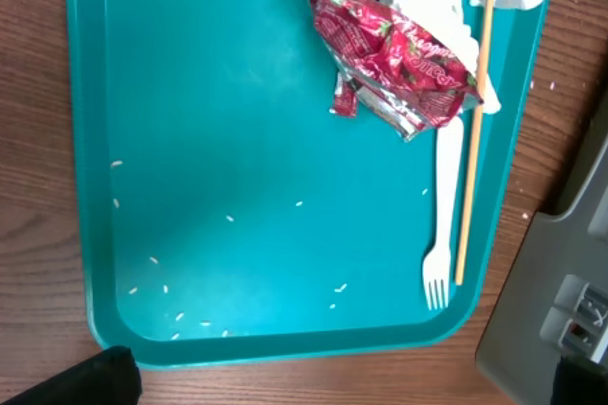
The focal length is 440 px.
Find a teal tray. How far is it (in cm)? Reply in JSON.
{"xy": [203, 62], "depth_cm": 26.7}
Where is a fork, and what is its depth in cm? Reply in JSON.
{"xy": [448, 139], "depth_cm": 32.9}
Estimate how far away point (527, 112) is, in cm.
35.7
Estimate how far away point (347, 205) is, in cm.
32.7
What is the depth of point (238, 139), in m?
0.287
